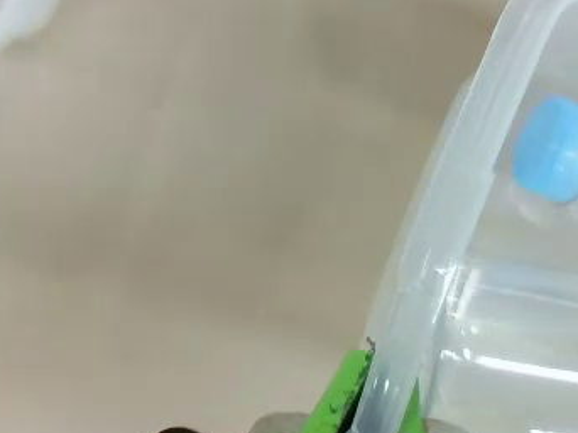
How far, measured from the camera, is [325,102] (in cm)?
35.5

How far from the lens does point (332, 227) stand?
372 millimetres

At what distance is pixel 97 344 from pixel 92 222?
82mm

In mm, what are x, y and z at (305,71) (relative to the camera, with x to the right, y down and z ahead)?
(9, -84, 351)

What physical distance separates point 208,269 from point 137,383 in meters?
0.095

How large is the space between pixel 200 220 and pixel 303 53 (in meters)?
0.117

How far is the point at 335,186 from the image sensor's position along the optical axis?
366mm

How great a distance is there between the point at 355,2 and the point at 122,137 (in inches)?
6.26

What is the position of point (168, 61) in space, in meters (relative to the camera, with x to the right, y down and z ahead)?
(-0.072, -0.091, 0.349)

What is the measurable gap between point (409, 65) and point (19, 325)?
0.302m

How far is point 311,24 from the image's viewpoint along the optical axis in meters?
0.345

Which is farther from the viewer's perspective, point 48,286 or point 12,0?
point 48,286

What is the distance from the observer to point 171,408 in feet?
1.303

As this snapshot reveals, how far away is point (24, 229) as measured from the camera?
0.369 metres

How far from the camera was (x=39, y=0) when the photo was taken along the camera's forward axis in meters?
0.339

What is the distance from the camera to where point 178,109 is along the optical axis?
0.355 meters

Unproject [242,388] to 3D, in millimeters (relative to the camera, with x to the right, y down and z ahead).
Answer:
(-32, 113, 395)

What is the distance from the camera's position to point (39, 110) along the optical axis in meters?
0.353

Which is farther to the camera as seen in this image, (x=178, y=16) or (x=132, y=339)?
(x=132, y=339)

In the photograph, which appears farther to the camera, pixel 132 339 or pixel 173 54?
pixel 132 339

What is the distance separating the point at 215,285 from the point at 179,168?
0.248 feet
